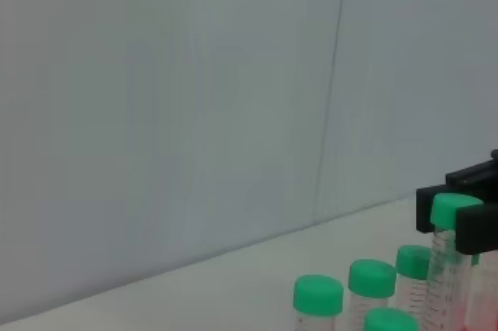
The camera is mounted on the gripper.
How wide should I open the fingers to get around the green cap @ [318, 293]?
A: 2.0 cm B: 0.4 cm C: 0.9 cm
A
camera to the test tube @ [390, 328] distance pls
A: 33.2 cm B: 69.4 cm
A
I'm wondering how far the green cap @ [318, 293] is from the test tube @ [390, 328].
A: 2.2 cm B: 3.7 cm
B
